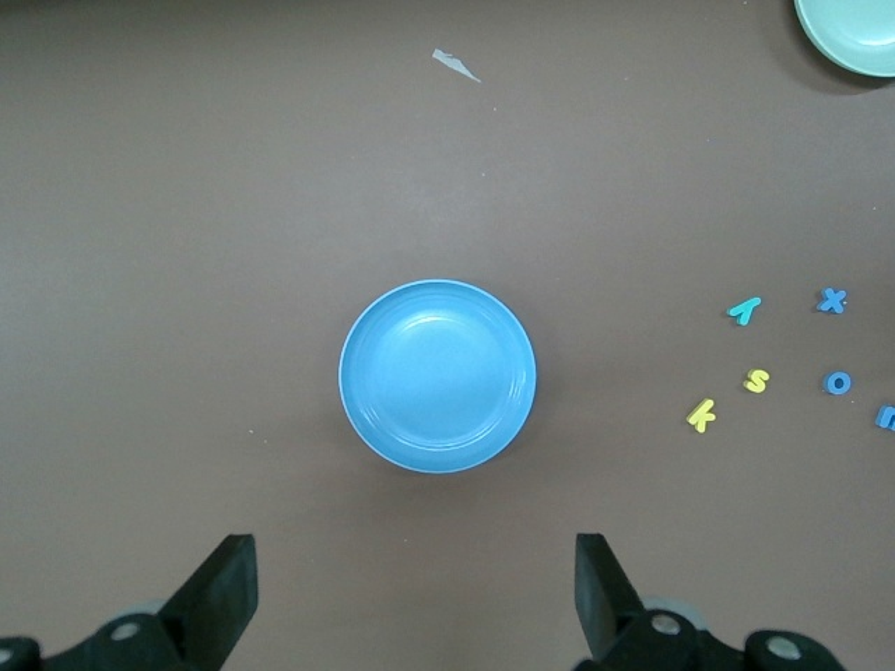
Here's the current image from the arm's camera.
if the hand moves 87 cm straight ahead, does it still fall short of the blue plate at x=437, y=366 nope
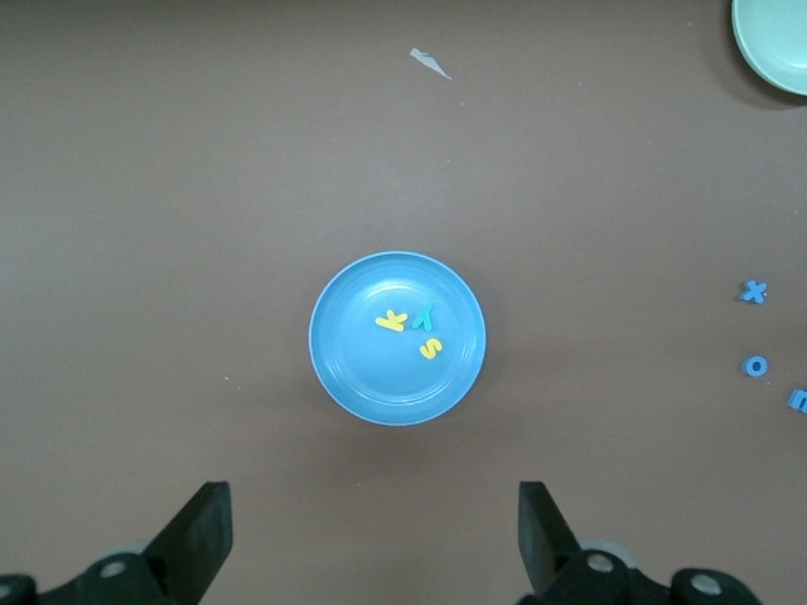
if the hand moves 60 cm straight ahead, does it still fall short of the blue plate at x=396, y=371 nope
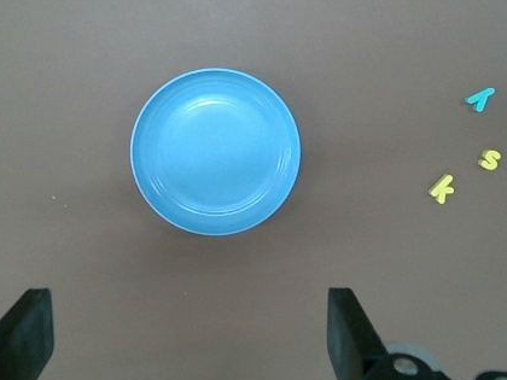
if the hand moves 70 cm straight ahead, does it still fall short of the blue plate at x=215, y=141 nope
